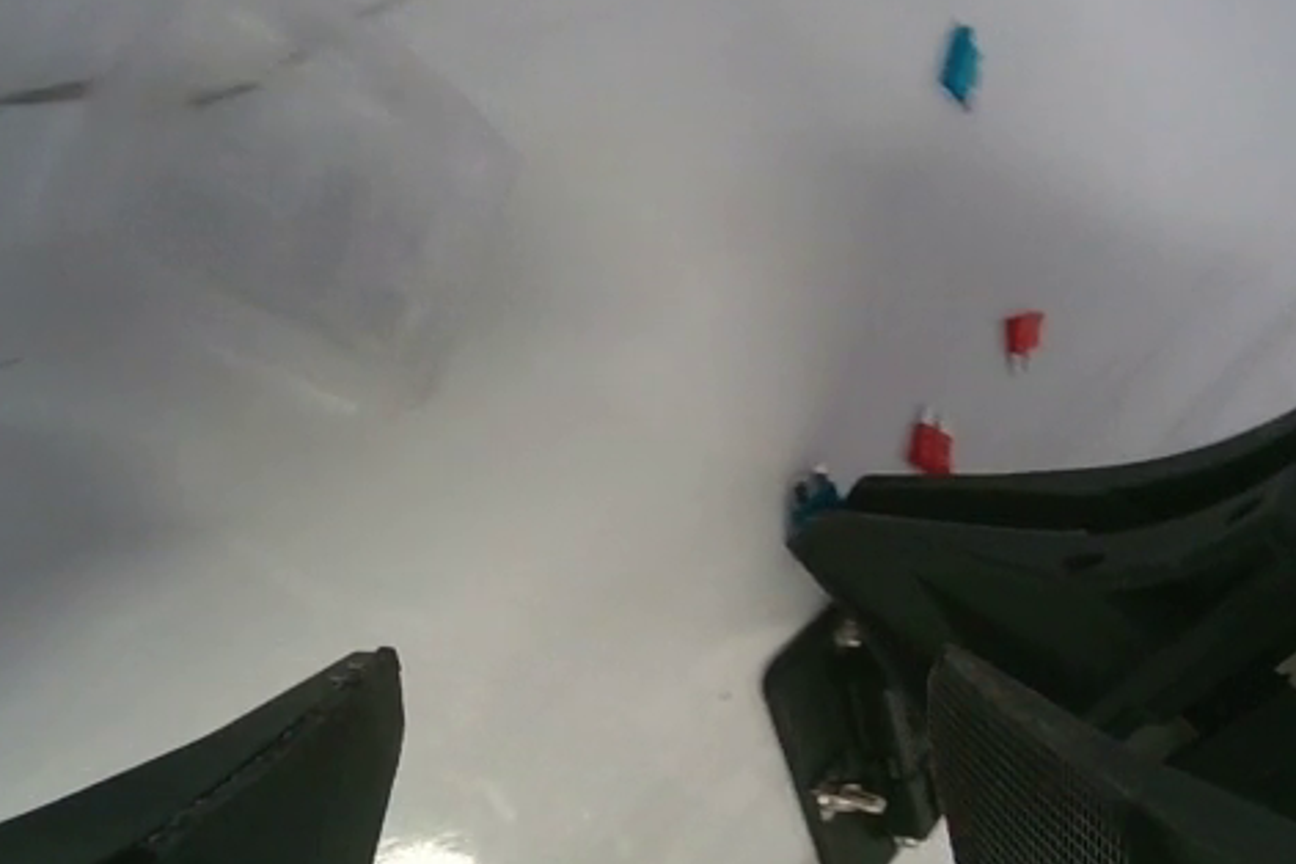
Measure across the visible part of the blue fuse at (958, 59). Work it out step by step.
Physical span ≈ 2.3 cm
Edges: (958, 23), (958, 103)
Apparent span = 103 - 23 = 80 px
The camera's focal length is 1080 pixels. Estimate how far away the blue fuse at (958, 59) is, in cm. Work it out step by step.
Depth = focal length * physical span / apparent span = 1080 * 2.3 / 80 = 31.1 cm
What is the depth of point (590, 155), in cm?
21.8
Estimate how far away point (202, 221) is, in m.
0.17
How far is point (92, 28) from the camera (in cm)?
15.1
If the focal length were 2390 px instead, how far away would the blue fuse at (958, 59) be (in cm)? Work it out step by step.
Depth = focal length * physical span / apparent span = 2390 * 2.3 / 80 = 68.7 cm
